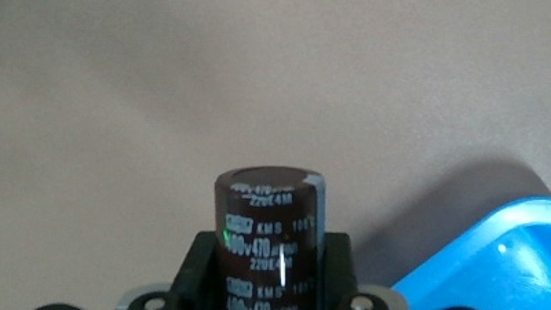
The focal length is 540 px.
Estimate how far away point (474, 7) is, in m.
0.26
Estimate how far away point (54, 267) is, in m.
0.27
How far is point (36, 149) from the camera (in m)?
0.26
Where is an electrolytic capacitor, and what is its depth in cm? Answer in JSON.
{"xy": [267, 228], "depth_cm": 12.7}
